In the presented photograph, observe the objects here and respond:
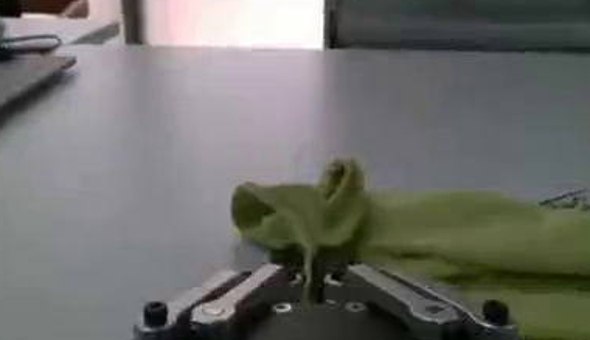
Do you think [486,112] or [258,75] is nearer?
[486,112]

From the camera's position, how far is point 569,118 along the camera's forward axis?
398 millimetres

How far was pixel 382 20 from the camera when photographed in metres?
1.174

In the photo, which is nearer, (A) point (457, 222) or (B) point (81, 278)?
(B) point (81, 278)

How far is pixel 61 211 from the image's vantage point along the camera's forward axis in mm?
268

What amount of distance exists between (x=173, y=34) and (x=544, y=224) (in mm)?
1720

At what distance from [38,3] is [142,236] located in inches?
66.30

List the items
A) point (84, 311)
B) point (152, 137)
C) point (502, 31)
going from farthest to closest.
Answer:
1. point (502, 31)
2. point (152, 137)
3. point (84, 311)

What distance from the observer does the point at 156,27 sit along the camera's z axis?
1.783 meters

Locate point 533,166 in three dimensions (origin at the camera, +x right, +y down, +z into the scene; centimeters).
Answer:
(14.7, -0.2, 32.0)

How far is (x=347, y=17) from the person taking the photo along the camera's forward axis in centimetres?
120.9

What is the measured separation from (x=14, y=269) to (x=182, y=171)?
114mm

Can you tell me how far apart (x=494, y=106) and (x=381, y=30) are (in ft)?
2.472

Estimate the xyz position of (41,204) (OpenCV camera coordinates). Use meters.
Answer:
(-0.138, 0.018, 0.274)

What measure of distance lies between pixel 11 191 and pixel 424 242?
226 millimetres

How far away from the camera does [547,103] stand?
434 millimetres

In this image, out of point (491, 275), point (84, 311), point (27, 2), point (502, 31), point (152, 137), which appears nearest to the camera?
point (84, 311)

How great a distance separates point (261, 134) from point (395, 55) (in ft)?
0.955

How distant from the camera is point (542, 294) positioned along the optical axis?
0.689 ft

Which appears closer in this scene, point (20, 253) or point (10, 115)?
point (20, 253)

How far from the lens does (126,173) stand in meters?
0.310

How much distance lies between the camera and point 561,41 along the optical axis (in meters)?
1.118

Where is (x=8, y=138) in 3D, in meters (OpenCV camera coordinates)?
(-0.205, -0.022, 0.357)
